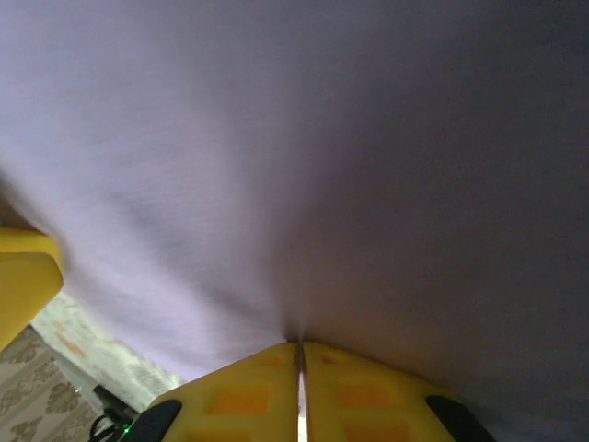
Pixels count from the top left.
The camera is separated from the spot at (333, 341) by 9.0 cm.
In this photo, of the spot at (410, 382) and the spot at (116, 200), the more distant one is the spot at (116, 200).
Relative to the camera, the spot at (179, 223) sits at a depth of 9.7 cm.
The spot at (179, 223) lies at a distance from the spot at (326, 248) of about 4.3 cm.
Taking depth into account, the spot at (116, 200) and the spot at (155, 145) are 2.9 cm apart.
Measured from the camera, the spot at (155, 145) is 8.6 cm away.
